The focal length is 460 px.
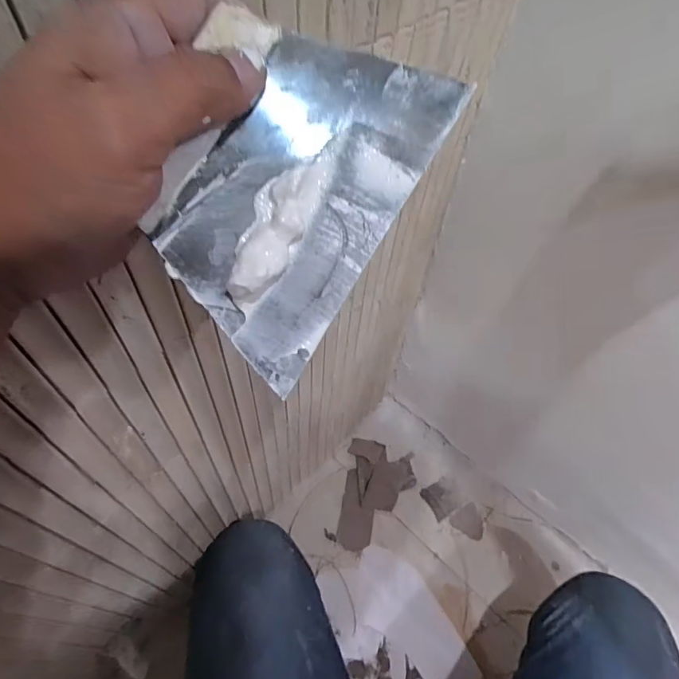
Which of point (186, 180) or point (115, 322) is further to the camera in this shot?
point (115, 322)

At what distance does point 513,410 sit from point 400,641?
41.3 cm

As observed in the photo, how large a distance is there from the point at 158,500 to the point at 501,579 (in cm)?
64.1

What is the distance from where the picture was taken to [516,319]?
65.3 cm

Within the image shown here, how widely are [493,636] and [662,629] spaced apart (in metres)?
0.285

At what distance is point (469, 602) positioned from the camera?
0.805 m

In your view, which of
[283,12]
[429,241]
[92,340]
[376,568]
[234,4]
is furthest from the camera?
[376,568]

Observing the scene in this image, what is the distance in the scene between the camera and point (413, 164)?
17.9 centimetres

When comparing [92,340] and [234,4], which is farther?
[92,340]

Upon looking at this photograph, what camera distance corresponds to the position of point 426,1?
0.299 meters

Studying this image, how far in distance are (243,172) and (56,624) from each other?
50.8 cm

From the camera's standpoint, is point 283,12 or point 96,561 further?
point 96,561

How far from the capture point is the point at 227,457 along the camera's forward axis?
0.528m

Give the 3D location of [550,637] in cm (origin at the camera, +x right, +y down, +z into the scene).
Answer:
(26.1, 36.9, 59.6)

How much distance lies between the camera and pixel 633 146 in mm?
393

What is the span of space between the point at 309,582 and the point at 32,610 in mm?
344

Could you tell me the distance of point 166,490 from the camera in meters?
0.463

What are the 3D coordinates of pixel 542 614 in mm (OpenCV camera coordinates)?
(273, 369, 646)

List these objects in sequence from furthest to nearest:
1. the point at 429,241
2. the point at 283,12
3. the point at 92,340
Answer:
the point at 429,241
the point at 92,340
the point at 283,12

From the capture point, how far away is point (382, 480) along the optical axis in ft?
2.930

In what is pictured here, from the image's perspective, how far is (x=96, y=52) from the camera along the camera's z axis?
5.18 inches

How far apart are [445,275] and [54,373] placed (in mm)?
538

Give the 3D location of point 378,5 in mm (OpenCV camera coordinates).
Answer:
(24, -203, 270)
